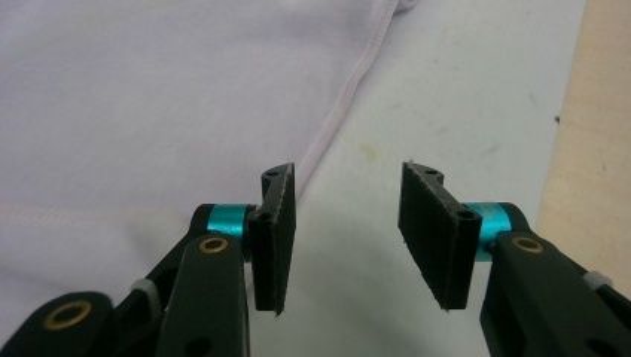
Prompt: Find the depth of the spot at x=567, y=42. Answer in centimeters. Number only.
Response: 17.9

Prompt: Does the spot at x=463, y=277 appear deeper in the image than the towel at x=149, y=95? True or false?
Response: false

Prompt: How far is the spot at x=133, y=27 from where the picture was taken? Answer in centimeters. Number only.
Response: 23.3

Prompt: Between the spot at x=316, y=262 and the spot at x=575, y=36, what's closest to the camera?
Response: spot at x=316, y=262

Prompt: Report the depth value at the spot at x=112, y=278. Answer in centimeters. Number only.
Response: 12.8

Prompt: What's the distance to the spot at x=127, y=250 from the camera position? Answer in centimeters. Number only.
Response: 13.4

